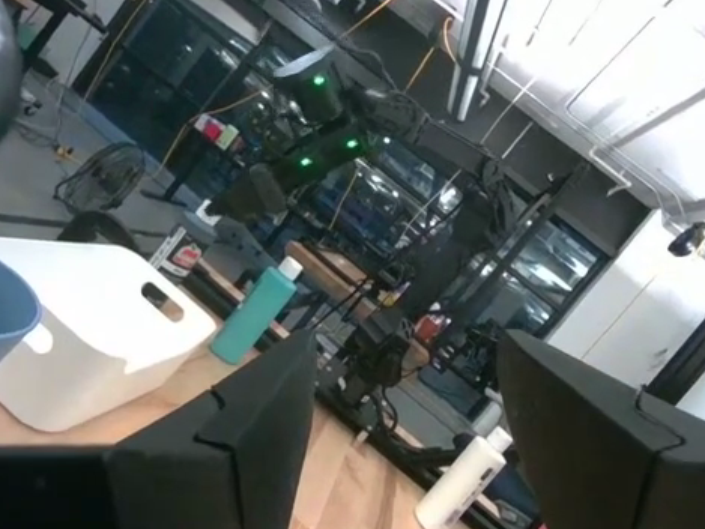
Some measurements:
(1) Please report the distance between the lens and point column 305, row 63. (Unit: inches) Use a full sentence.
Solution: The camera is separated from point column 305, row 63 by 21.8 in.
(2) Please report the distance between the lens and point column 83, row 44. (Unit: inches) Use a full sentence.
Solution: The camera is separated from point column 83, row 44 by 162.0 in.
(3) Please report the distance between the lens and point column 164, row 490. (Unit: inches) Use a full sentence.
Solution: The camera is separated from point column 164, row 490 by 1.6 in.
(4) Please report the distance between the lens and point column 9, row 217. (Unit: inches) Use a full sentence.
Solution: The camera is separated from point column 9, row 217 by 95.2 in.
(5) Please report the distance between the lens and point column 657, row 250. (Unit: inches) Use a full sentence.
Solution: The camera is separated from point column 657, row 250 by 170.1 in.
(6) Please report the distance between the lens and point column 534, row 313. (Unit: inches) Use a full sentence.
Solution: The camera is separated from point column 534, row 313 by 175.2 in.
